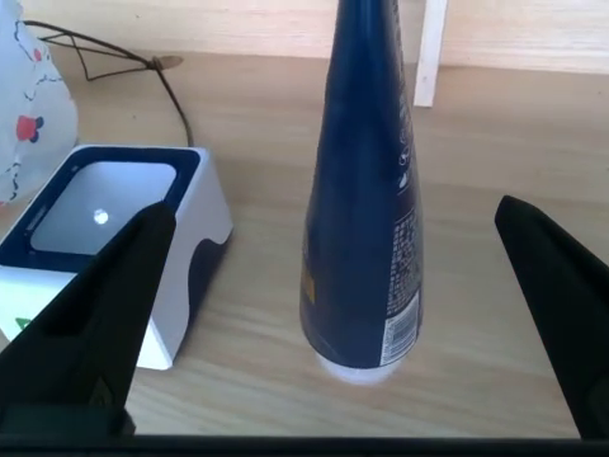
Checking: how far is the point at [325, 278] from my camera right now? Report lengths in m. Looks like 0.142 m.
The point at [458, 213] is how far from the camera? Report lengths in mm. Roughly 297 mm from the viewpoint.
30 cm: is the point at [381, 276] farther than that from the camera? No
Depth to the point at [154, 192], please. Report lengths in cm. Depth: 23.2 cm.
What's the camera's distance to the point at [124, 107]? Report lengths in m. Close to 0.465 m.
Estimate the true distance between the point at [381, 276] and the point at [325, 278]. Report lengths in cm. Around 2.0 cm, point to point.
